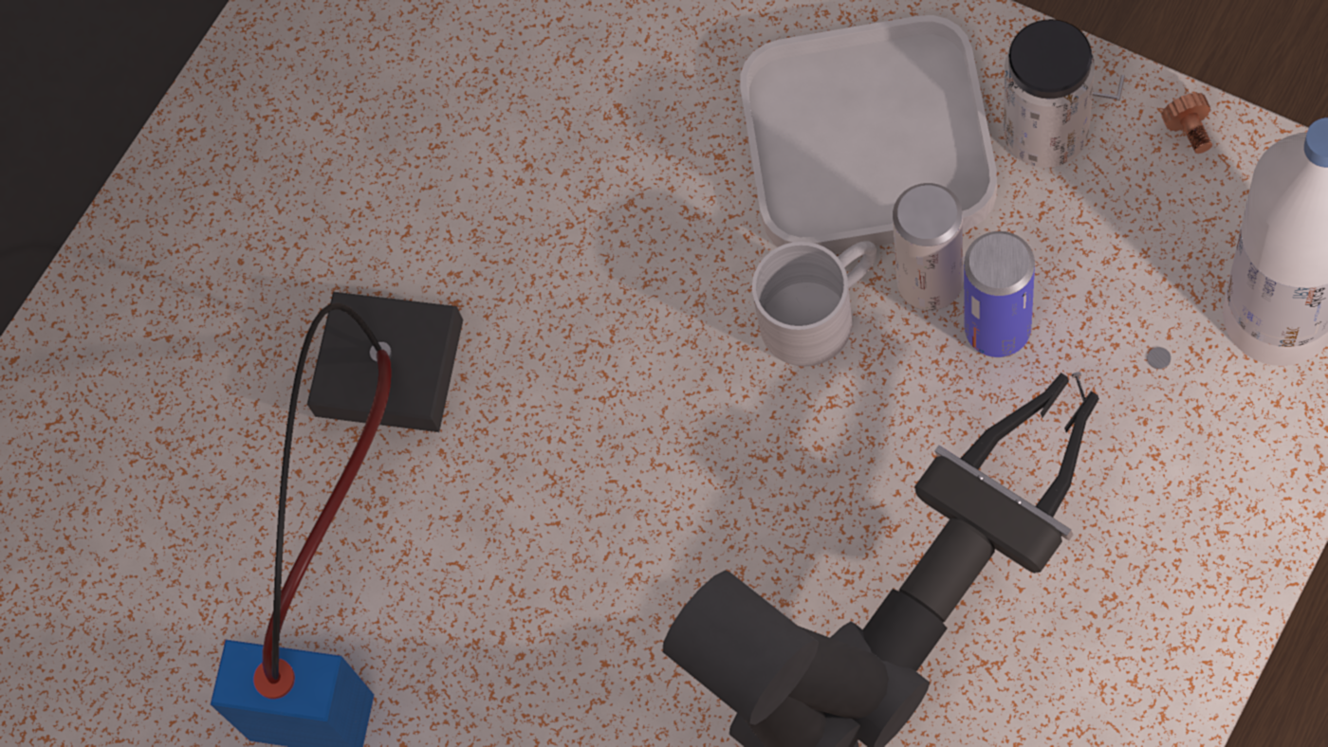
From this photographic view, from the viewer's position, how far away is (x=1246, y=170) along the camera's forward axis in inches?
83.21

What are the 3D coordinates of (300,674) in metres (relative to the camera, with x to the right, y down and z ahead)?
(-0.267, 0.221, 1.921)

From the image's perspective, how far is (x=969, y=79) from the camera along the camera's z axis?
2155 mm

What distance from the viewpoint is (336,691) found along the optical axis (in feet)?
6.306

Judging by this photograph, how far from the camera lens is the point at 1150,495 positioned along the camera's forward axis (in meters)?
2.023

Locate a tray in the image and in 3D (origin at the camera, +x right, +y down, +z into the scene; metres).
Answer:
(864, 129), at (0.166, -0.202, 2.161)

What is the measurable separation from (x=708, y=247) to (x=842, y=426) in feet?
0.630

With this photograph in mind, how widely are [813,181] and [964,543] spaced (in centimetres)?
39.0

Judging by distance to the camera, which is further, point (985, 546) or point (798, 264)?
point (798, 264)

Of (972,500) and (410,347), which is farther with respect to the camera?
(410,347)

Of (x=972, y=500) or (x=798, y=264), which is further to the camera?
(x=798, y=264)

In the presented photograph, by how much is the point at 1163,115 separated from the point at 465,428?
0.618 m

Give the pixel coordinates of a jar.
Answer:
(1048, 93)

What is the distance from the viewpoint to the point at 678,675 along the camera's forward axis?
79.18 inches

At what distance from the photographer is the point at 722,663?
1578 mm

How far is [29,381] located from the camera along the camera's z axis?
2164 mm

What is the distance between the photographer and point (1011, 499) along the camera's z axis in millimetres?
1906

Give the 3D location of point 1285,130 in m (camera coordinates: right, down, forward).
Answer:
(0.505, -0.197, 2.123)

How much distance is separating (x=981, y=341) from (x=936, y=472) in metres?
0.169
